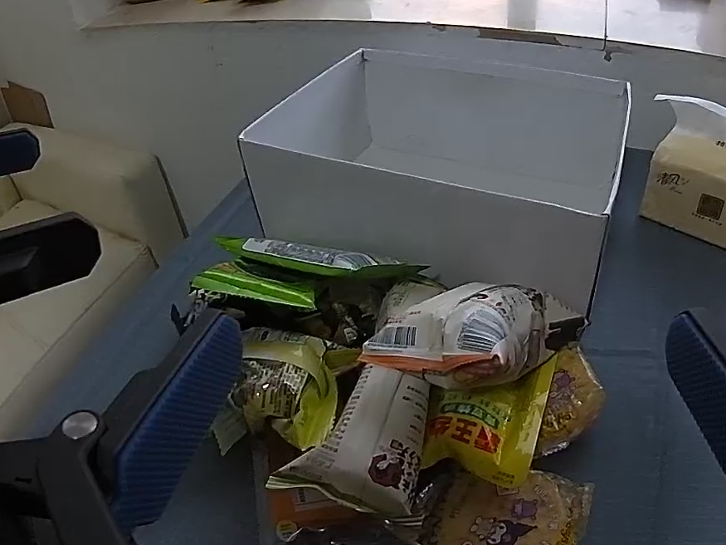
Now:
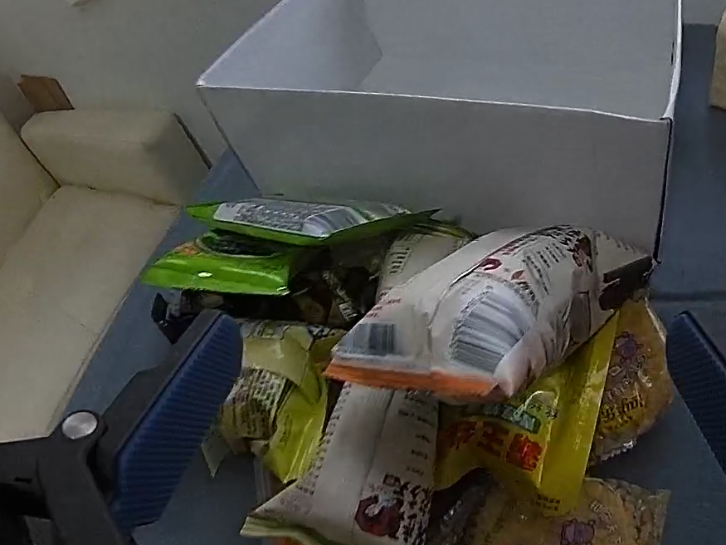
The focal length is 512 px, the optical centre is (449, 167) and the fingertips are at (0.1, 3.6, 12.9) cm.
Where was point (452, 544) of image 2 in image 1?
[425, 517]
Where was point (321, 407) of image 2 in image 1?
[331, 399]
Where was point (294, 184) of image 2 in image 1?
[298, 232]
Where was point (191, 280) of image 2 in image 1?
[235, 290]
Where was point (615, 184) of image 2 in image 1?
[560, 261]
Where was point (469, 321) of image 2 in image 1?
[472, 324]
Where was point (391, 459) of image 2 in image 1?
[396, 430]
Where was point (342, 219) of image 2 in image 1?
[362, 260]
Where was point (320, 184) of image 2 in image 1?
[321, 236]
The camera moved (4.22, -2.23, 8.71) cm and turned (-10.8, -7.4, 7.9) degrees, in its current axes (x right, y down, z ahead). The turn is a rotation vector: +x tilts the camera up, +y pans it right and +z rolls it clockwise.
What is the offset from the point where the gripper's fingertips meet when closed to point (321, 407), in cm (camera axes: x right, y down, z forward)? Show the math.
Same point in image 1: (331, 399)
Lens distortion: significant, but it mostly cancels in the depth
With the camera's turn undone = (331, 399) rotated by (10.8, 7.4, -7.9) degrees = (428, 296)
Parallax in y = 296 − 407 = -111 px
Pixels from centre = 296 − 167 = 129 px
Depth = (focal length × move down − pixels from centre × move ahead) / parallax = (512 × (-2.23) − 129 × 8.71) / (-111) = (-1141.76 − 1123.59) / (-111) = -2265.35 / (-111) = 20.4 cm
Right of the camera ≈ -5.7 cm
Down from the camera ≈ 10.6 cm
Offset = (right, down, depth) − fingertips = (-5.7, 10.6, 20.4) − (0.1, 3.6, 12.9) = (-5.8, 7.0, 7.5) cm
Between the fingers? no
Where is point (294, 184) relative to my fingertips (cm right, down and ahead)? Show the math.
Same point in image 1: (298, 232)
Lens distortion: small
With the camera's turn undone = (298, 232) rotated by (10.8, 7.4, -7.9) degrees = (372, 150)
Parallax in x = 372 − 294 = 78 px
Pixels from centre = 372 − 449 = -77 px
Depth = (focal length × move right − pixels from centre × move ahead) / parallax = (512 × 4.22 − (-77) × 8.71) / 78 = (2160.64 − (-670.67)) / 78 = 2831.31 / 78 = 36.3 cm
Right of the camera ≈ -11.4 cm
Down from the camera ≈ 1.2 cm
Offset = (right, down, depth) − fingertips = (-11.4, 1.2, 36.3) − (0.1, 3.6, 12.9) = (-11.5, -2.4, 23.4) cm
Between the fingers? no
